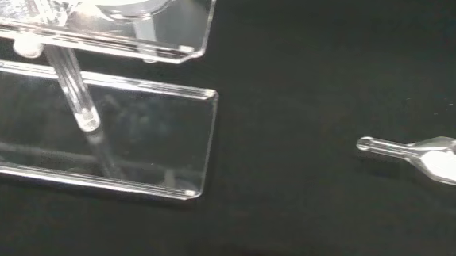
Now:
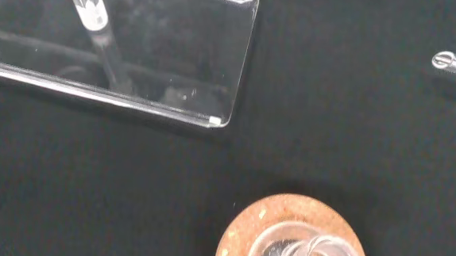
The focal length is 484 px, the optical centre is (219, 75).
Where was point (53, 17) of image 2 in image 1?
[56, 124]
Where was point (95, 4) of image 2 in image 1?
[89, 110]
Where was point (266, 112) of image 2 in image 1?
[230, 182]
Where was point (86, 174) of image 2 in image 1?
[86, 248]
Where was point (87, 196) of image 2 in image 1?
out of view
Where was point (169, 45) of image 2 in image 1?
[149, 137]
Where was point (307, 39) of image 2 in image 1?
[259, 121]
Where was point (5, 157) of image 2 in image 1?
[20, 240]
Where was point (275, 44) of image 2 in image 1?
[233, 128]
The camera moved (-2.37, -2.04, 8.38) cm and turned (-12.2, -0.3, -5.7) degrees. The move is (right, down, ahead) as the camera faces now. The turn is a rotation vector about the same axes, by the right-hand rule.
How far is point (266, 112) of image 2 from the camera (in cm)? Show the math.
In image 1: (230, 182)
Lens distortion: small
Corrected for the turn = (230, 182) rotated by (12.2, 0.3, 5.7) degrees = (227, 78)
Disparity in x = 227 - 266 = -39 px
Pixels from centre = 227 - 219 = 8 px
Depth = (focal length * move right - pixels from centre * move ahead) / disparity = (484 * (-2.37) - 8 * 8.38) / (-39) = (-1147.08 - 67.04) / (-39) = -1214.12 / (-39) = 31.1 cm
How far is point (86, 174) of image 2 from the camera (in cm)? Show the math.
In image 1: (86, 248)
Lens distortion: small
Corrected for the turn = (86, 248) rotated by (12.2, 0.3, 5.7) degrees = (84, 125)
Disparity in y = 125 - 174 = -49 px
Pixels from centre = 125 - 75 = 50 px
Depth = (focal length * move down - pixels from centre * move ahead) / disparity = (484 * (-2.04) - 50 * 8.38) / (-49) = (-987.36 - 419) / (-49) = -1406.36 / (-49) = 28.7 cm
